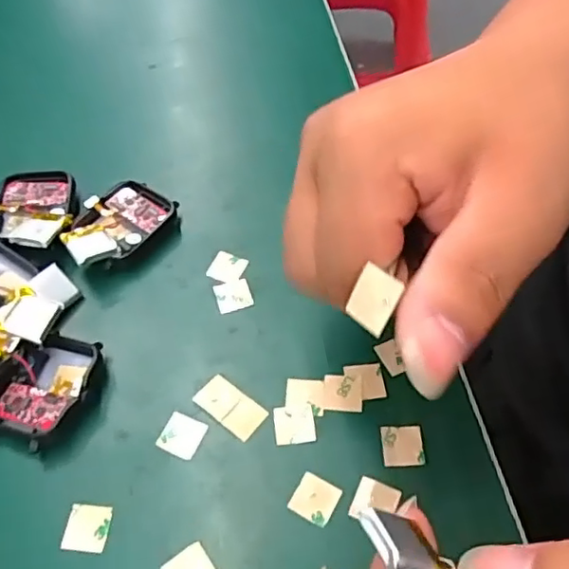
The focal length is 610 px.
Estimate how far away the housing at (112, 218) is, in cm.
28.8
